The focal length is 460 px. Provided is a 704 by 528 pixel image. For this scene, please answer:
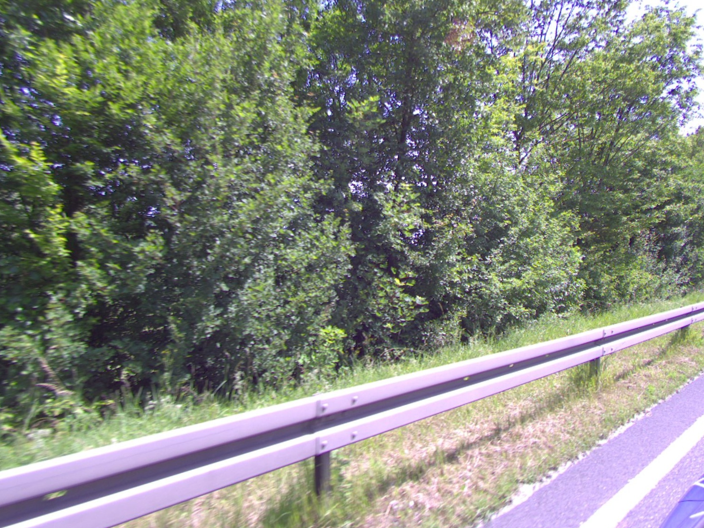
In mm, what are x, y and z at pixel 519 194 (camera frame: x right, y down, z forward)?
(3528, -1415, 9890)

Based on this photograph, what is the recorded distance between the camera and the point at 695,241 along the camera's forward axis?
23.0 m

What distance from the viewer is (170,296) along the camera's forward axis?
5037 mm

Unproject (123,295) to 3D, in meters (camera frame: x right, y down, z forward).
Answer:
(-2.35, 0.32, 4.73)

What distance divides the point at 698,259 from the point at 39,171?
2439 cm

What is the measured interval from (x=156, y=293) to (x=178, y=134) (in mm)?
1683

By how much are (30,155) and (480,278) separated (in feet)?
25.4

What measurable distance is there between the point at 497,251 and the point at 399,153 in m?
2.41

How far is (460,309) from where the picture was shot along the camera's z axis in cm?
862

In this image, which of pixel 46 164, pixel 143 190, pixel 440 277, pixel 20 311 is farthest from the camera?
pixel 440 277

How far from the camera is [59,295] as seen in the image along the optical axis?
434 centimetres

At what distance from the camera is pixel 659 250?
21.1 meters

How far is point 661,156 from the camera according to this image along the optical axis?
20.5 meters

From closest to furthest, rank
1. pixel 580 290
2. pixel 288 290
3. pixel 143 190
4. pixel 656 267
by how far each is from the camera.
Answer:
pixel 143 190 < pixel 288 290 < pixel 580 290 < pixel 656 267

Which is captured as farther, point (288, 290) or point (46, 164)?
point (288, 290)

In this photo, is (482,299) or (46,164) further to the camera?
(482,299)

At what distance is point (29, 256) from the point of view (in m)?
4.68

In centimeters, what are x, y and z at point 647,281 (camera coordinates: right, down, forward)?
(984, 55, 1587)

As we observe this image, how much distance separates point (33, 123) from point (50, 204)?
3.08ft

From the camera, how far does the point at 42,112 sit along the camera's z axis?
4.61m

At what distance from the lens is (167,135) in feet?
17.3

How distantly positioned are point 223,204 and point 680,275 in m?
20.6

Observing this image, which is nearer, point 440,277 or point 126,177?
point 126,177
